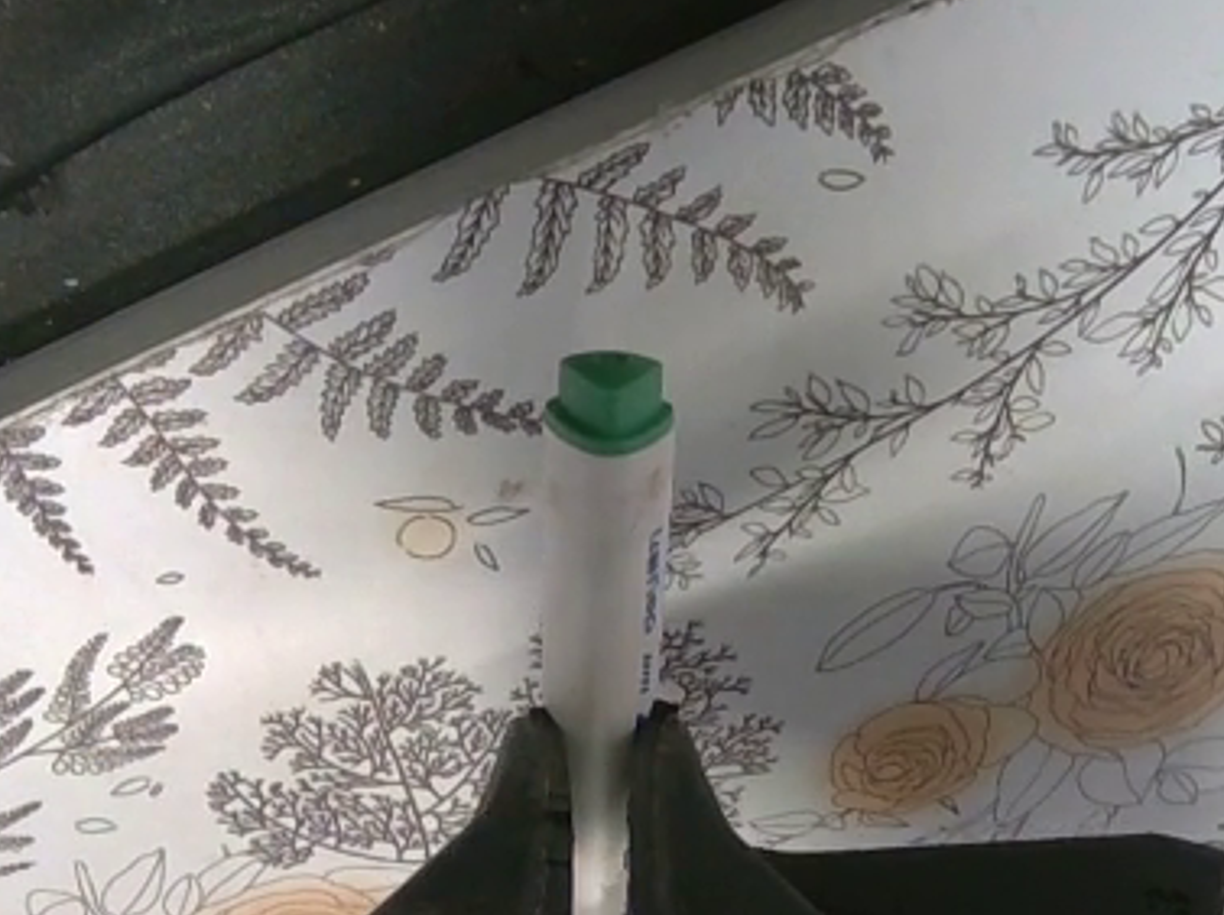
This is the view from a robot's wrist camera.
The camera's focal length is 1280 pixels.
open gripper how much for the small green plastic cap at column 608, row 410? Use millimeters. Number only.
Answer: 11
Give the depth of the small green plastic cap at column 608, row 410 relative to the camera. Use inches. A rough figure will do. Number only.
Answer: 5
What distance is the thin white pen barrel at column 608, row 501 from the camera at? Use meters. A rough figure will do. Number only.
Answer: 0.12
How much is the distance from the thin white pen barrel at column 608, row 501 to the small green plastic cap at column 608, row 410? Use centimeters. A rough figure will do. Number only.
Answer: 1
